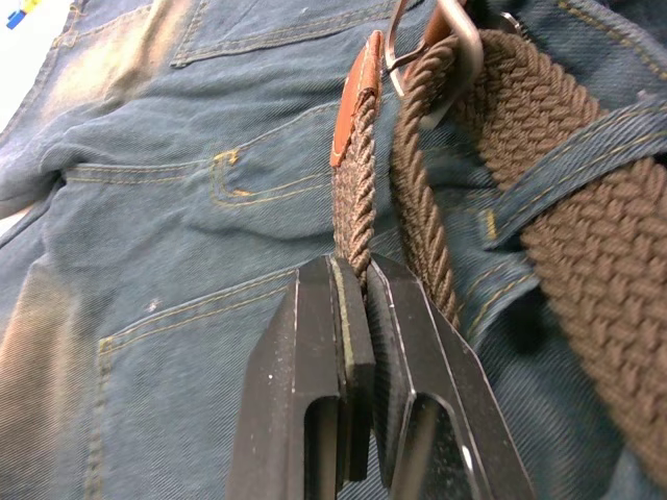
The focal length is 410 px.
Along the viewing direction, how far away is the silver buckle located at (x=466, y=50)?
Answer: 110 millimeters
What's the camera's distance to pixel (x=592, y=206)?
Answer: 98 millimeters
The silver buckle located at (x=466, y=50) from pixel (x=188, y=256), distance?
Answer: 154 millimeters
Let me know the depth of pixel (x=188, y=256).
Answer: 204 millimeters
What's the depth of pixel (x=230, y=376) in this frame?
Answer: 170 millimeters
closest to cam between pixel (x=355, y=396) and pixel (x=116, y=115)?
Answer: pixel (x=355, y=396)
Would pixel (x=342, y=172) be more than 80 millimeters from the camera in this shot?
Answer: yes
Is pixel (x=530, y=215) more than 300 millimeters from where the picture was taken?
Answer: no
